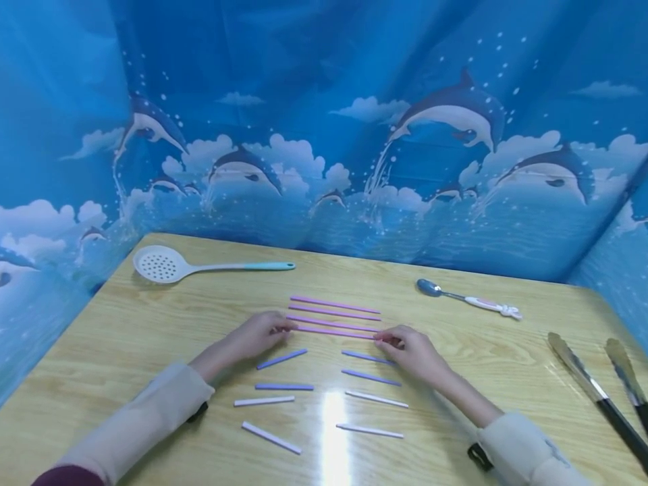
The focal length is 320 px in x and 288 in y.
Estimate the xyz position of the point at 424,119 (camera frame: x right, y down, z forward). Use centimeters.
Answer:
(16.3, -22.5, 54.8)

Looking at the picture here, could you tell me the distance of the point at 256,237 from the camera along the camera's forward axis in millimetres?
734

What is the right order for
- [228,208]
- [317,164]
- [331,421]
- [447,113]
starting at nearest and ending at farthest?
[331,421] < [447,113] < [317,164] < [228,208]

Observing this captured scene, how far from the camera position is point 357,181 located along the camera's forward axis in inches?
24.90

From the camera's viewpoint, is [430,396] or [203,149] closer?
[430,396]

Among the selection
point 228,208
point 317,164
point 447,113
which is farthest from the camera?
point 228,208

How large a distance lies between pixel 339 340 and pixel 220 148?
0.46 m

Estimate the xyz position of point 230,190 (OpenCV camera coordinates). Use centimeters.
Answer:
(-20.2, -12.4, 67.0)

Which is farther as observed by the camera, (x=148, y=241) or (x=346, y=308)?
(x=148, y=241)

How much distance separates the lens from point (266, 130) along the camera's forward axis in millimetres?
584

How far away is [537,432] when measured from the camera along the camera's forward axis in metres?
0.37

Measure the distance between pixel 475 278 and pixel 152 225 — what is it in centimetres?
72.5

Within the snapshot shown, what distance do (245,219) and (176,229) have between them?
168mm

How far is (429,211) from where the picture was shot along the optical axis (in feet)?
2.11

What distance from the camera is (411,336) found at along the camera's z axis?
49.4cm

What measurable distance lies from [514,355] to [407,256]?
270 millimetres

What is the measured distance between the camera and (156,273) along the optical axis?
1.966 ft

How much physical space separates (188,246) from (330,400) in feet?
1.52

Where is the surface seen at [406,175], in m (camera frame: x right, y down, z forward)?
(0.149, -0.138, 0.607)

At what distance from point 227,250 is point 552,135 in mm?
652

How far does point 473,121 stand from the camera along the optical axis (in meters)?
0.53

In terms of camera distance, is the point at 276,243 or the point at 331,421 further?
the point at 276,243

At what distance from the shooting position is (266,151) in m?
0.62
